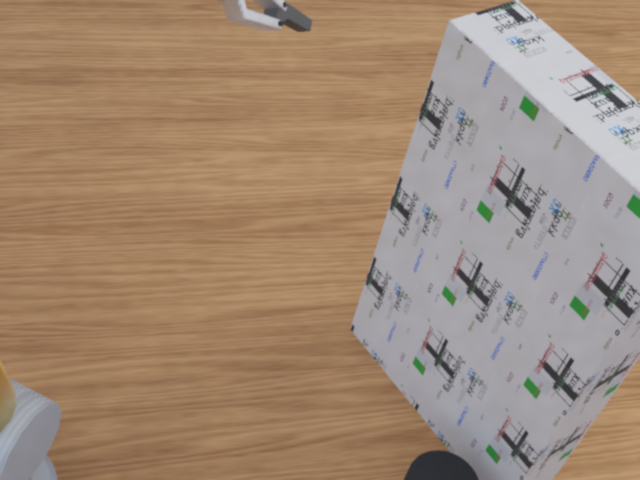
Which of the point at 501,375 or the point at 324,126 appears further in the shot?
the point at 324,126

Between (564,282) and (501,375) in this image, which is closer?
(564,282)

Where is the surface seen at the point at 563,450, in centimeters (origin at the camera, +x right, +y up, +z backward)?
(16.7, -14.4, -67.7)

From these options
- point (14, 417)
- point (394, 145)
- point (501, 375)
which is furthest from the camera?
point (394, 145)

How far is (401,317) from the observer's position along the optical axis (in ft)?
2.360

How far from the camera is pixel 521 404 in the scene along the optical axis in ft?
2.090

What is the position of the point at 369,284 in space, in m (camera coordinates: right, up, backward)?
(0.037, -0.033, -0.740)

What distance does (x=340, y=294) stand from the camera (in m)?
0.811

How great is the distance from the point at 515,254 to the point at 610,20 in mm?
663

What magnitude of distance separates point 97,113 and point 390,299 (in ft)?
1.155

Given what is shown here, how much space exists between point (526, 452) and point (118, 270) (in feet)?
1.140

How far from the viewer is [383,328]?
74.6cm

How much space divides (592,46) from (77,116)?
58.0cm

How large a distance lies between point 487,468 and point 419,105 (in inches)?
16.52

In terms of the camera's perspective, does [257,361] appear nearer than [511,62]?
No

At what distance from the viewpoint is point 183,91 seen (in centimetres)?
94.5

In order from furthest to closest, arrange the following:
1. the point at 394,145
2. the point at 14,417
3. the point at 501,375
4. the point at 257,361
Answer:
the point at 394,145, the point at 257,361, the point at 501,375, the point at 14,417

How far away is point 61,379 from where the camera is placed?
71.4 cm

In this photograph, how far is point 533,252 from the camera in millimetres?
577

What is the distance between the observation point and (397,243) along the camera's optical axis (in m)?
0.691

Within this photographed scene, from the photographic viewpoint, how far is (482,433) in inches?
26.96

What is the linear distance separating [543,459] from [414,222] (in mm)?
180

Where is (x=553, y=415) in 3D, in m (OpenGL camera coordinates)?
(0.145, -0.109, -0.614)
